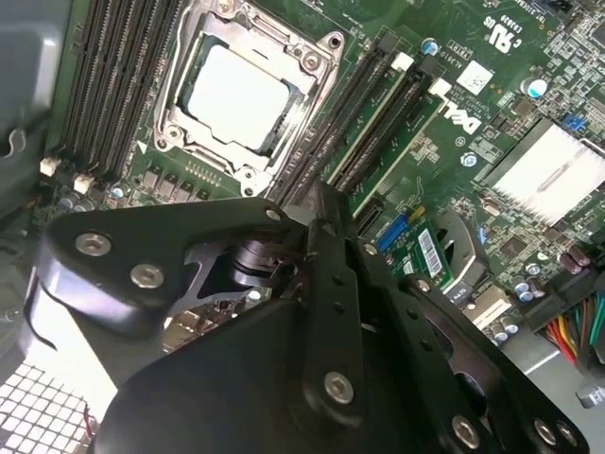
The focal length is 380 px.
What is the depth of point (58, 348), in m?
0.074
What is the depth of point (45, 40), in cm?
18.3
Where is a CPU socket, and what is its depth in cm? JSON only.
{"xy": [247, 82], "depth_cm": 18.4}
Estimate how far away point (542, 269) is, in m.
0.233
